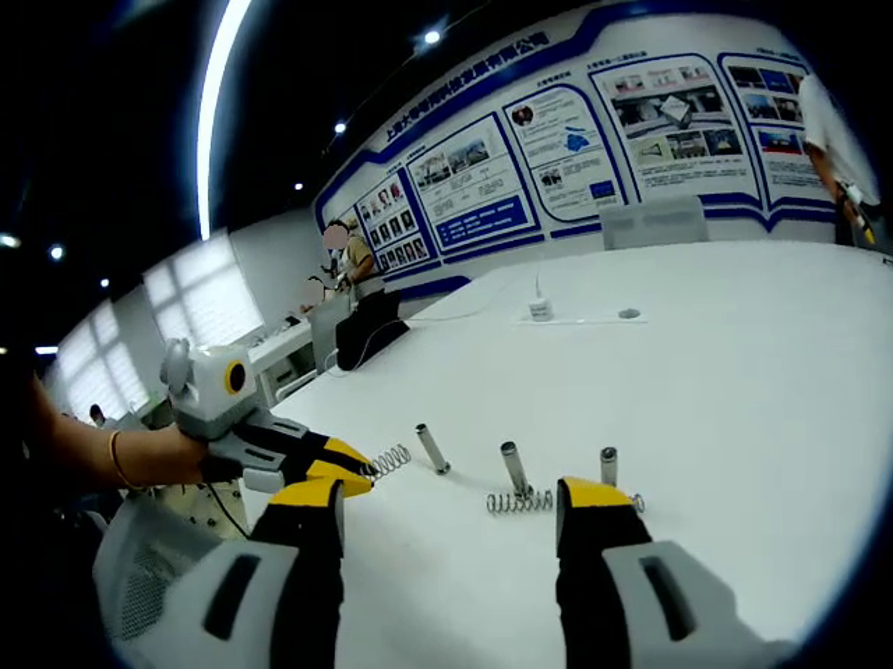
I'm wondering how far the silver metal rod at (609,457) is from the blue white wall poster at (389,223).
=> 3594 mm
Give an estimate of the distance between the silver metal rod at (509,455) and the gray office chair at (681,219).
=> 1056 mm
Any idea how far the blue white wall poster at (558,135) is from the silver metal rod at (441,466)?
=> 2276 mm
